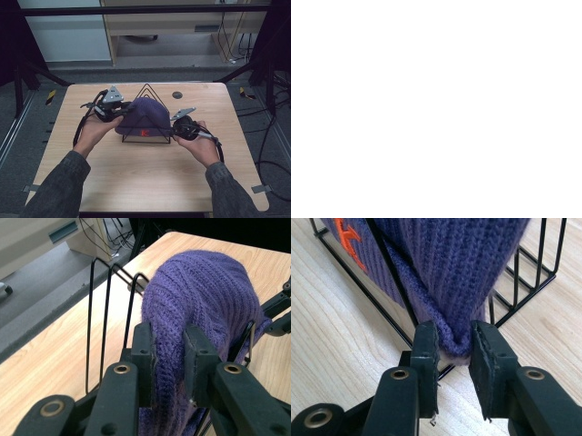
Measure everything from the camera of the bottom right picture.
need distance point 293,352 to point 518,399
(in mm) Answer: ~182 mm
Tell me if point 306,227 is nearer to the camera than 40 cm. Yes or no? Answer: yes
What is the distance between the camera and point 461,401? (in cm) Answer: Close to 17.5 cm.
